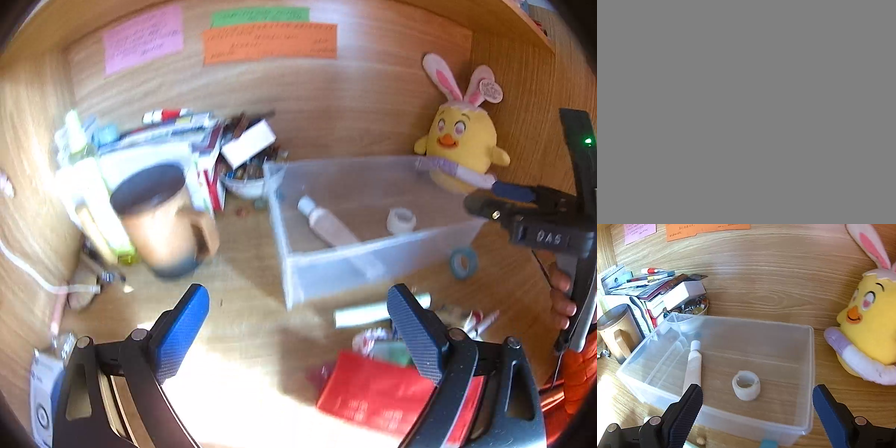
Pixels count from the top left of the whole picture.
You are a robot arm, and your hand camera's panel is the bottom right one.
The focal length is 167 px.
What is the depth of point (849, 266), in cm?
25.0
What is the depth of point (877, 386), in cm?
22.6
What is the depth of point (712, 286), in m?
0.356
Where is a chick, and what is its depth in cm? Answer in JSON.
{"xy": [880, 321], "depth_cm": 16.6}
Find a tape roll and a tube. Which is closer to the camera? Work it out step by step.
Tape roll: at (746, 385), depth: about 23.3 cm
Tube: at (694, 364), depth: about 26.4 cm
Compare the depths: 23.3 < 26.4
Closer to the camera: tape roll
